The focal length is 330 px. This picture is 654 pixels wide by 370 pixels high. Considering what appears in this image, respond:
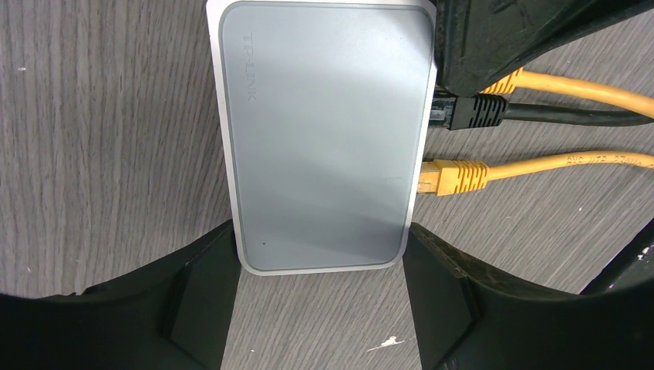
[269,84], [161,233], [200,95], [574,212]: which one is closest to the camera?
[269,84]

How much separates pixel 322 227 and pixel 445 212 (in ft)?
0.220

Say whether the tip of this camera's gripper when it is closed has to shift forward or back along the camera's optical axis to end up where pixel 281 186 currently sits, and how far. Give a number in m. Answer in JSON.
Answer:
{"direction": "back", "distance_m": 0.031}

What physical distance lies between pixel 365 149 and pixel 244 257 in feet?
0.210

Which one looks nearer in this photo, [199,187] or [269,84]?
[269,84]

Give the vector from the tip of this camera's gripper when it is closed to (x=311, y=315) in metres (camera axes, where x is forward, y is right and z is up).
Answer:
(0.036, -0.005, -0.054)

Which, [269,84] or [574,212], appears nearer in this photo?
[269,84]

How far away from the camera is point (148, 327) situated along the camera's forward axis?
70 millimetres

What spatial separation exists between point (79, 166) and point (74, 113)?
0.86 inches

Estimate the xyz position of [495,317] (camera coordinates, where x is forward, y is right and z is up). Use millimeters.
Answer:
(64, 33, -26)

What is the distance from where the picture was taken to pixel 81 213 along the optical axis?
0.457ft

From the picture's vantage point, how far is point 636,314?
0.128ft

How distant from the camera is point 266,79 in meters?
0.101

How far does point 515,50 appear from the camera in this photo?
0.092m

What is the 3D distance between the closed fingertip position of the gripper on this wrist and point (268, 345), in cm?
9.3

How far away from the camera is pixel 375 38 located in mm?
99

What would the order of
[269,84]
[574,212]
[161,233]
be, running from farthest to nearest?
1. [574,212]
2. [161,233]
3. [269,84]

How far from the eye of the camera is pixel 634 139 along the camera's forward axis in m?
0.154

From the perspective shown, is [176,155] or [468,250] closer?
[176,155]

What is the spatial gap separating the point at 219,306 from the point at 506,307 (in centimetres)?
9.0

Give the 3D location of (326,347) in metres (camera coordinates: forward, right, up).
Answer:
(0.200, 0.000, -0.098)

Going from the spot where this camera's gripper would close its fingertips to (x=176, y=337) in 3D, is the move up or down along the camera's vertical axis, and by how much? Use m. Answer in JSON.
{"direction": "down", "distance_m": 0.019}

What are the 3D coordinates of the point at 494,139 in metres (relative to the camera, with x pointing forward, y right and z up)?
(0.145, 0.074, 0.020)

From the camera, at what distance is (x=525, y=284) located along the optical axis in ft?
0.250

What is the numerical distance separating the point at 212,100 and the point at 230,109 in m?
0.025

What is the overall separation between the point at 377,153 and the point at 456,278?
1.99 inches

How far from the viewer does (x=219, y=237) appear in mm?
117
